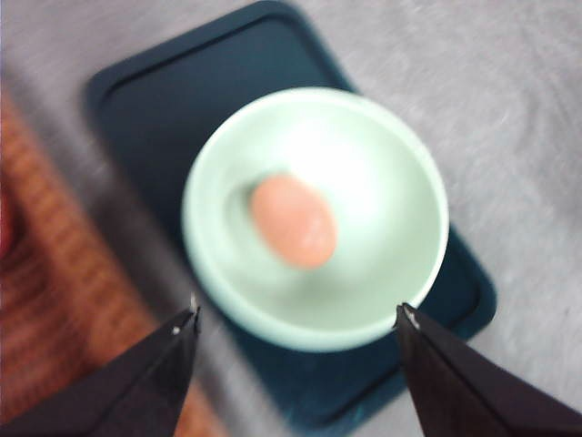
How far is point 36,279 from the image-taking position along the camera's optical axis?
0.226 metres

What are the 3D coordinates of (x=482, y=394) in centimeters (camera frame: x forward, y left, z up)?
(7.8, -3.4, -3.3)

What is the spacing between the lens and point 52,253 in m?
0.186

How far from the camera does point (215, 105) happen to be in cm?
27.7

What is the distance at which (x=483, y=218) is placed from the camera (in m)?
0.296

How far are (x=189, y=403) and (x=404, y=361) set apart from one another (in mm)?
108

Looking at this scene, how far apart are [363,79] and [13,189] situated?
229 mm

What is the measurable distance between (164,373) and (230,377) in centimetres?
15.3

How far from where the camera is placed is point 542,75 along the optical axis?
0.333 meters

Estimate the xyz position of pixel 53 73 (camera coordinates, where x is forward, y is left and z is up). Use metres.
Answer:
(0.264, 0.159, 0.092)

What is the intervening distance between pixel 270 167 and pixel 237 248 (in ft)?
0.184

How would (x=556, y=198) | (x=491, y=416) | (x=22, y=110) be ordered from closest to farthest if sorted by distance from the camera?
(x=491, y=416) < (x=22, y=110) < (x=556, y=198)

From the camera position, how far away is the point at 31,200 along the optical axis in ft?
0.612

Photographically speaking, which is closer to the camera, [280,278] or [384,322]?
[384,322]

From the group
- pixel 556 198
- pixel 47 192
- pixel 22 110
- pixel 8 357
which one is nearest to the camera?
pixel 47 192

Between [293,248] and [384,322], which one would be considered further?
[293,248]

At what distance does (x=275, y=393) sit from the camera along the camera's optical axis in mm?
241

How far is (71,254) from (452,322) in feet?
0.732

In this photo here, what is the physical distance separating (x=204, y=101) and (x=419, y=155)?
0.475ft

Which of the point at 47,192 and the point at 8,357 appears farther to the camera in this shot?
the point at 8,357

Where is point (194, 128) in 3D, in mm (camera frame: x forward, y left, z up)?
(270, 71, 58)

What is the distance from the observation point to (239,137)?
0.230 metres

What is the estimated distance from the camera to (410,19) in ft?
1.061
